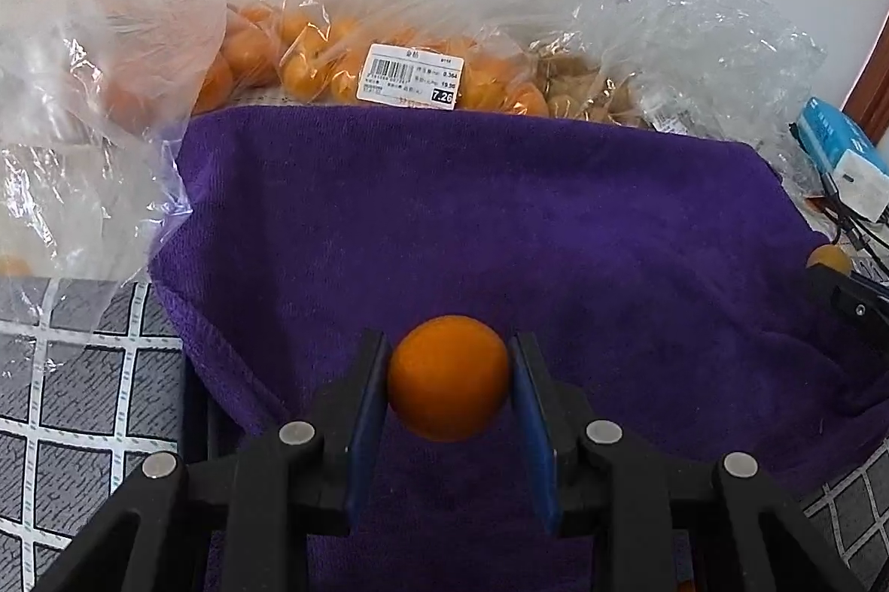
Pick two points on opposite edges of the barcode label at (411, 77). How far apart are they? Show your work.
Actual size ≈ 5.6 cm
Edge pixels: (362, 71), (458, 84)
Size in the image = √((458 − 362)² + (84 − 71)²) = 97 px
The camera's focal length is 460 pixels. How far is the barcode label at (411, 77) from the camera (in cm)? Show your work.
Distance from the camera = focal length × actual size / size in the image = 460 × 5.6 / 97 = 26.6 cm
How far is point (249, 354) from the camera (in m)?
0.13
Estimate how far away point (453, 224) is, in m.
0.21
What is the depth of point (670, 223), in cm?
24.6
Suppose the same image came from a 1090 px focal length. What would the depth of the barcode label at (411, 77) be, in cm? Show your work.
Distance from the camera = focal length × actual size / size in the image = 1090 × 5.6 / 97 = 62.9 cm
